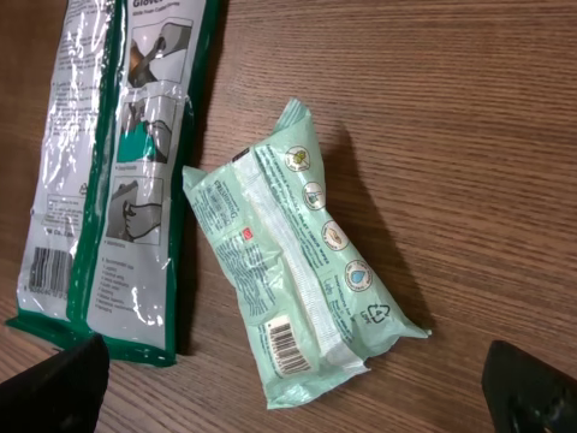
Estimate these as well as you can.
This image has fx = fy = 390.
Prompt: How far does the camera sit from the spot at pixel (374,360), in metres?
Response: About 0.186 meters

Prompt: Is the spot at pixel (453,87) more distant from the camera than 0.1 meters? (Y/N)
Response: Y

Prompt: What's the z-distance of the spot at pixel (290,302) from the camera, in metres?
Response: About 0.175 meters

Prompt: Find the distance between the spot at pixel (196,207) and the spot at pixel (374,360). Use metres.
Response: About 0.115 meters

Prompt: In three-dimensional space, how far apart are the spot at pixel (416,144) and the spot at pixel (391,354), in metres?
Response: About 0.100 meters

